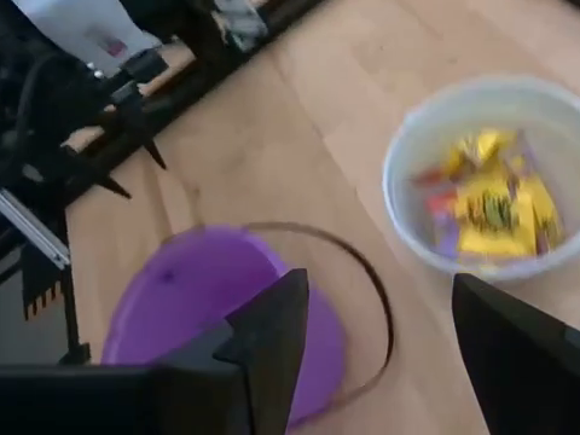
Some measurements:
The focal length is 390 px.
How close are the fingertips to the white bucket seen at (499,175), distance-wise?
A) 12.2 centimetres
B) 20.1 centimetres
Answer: B
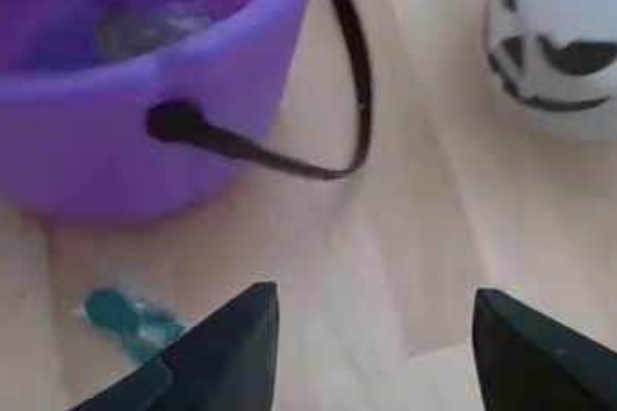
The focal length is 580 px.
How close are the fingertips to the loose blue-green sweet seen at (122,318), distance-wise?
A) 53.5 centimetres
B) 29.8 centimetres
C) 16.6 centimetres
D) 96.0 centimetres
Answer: C
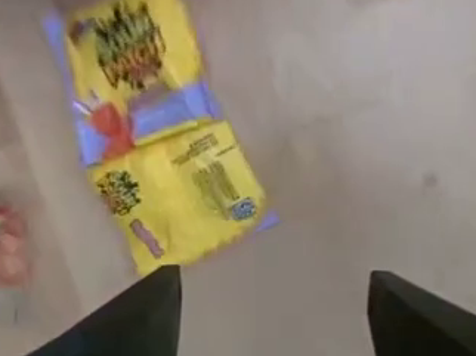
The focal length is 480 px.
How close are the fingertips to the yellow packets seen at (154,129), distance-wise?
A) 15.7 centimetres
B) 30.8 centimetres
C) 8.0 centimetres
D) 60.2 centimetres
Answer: A
